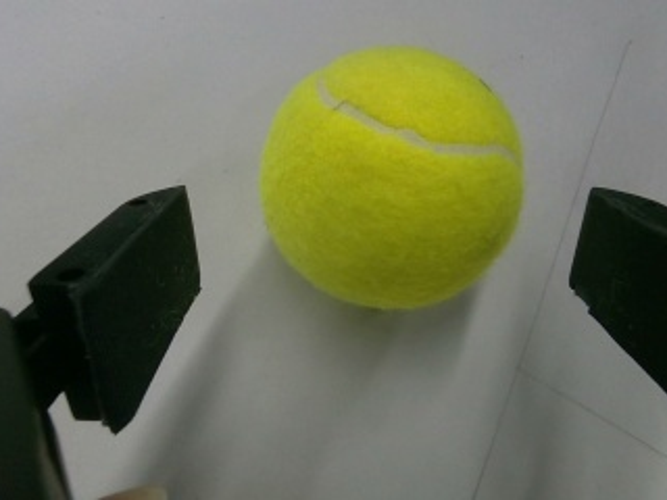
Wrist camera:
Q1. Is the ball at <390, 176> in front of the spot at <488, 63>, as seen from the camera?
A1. yep

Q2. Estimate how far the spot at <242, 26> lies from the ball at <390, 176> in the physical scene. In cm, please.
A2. about 14 cm

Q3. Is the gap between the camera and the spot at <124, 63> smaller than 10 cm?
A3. nope

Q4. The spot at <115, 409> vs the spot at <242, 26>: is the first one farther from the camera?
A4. nope

